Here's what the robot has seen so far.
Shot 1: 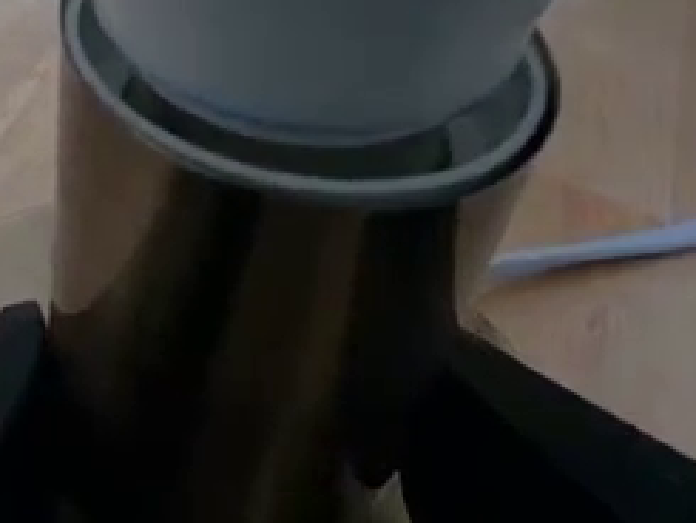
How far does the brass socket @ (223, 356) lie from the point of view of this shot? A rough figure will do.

75 mm

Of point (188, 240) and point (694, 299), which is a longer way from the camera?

Point (694, 299)

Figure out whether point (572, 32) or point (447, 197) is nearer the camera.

Point (447, 197)

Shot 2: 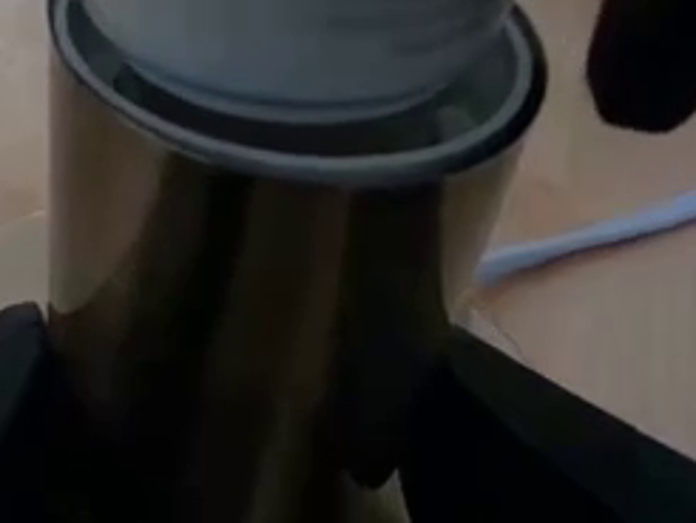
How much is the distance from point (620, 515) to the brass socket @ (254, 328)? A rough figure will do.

28 mm

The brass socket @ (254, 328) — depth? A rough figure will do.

72 mm

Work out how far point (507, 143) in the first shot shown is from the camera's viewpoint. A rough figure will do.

70 mm

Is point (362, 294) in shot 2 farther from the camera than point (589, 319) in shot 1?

No

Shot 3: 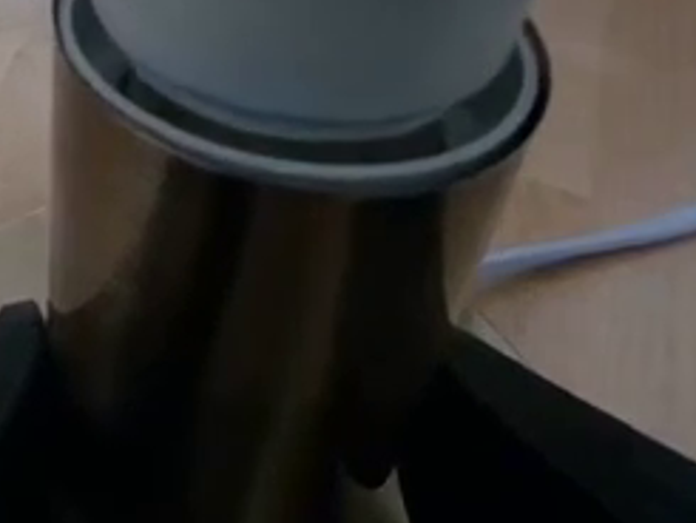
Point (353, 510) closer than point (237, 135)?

No

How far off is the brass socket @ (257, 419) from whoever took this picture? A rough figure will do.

83 mm

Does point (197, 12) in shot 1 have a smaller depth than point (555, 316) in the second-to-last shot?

Yes

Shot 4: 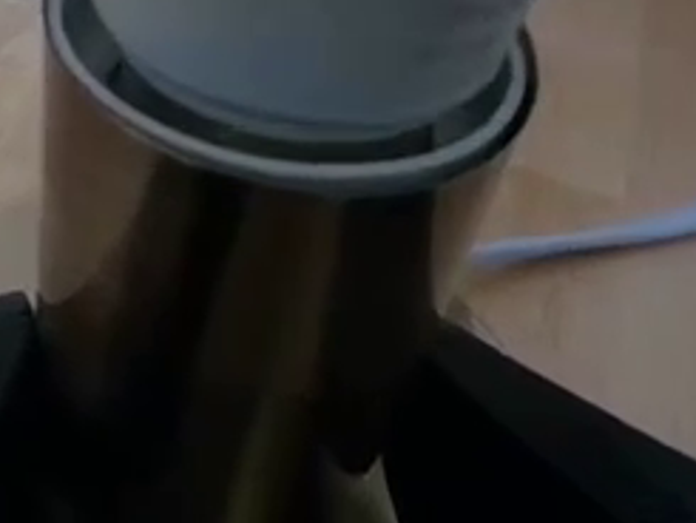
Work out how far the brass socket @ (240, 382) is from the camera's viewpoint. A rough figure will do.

77 mm

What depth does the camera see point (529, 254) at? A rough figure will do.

173 mm

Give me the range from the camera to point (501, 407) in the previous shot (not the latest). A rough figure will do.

85 mm

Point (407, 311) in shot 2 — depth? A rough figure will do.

76 mm

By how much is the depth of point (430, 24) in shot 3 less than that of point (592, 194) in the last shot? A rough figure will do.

128 mm

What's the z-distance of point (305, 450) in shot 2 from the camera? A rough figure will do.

84 mm

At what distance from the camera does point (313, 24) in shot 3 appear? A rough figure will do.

61 mm

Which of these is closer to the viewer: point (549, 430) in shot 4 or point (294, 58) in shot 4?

Point (294, 58) in shot 4

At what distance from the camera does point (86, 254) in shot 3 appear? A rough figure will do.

76 mm

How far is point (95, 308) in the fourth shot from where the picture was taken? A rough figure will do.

76 mm

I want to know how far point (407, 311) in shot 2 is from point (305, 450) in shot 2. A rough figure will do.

17 mm

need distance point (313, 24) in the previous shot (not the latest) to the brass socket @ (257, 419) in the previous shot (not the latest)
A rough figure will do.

37 mm

